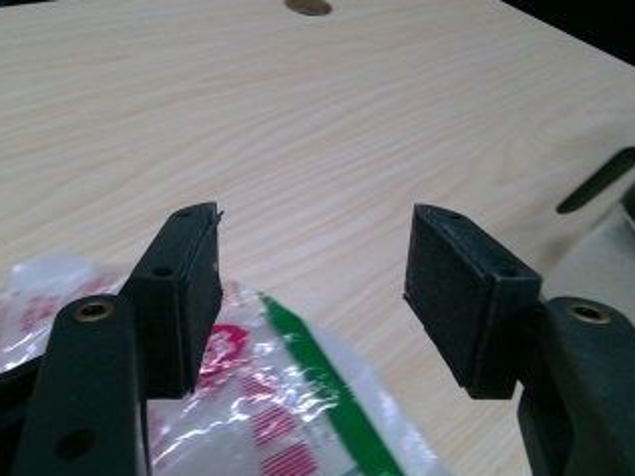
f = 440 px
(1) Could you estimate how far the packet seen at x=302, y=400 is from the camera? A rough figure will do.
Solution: 14 cm.
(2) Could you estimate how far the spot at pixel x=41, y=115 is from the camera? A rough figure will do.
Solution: 26 cm.
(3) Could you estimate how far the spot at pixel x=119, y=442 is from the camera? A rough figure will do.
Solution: 5 cm.
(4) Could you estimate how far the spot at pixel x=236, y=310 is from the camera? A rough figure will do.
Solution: 16 cm.
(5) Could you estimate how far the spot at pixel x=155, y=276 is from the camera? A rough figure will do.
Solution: 7 cm.
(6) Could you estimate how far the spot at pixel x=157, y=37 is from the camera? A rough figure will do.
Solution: 35 cm.
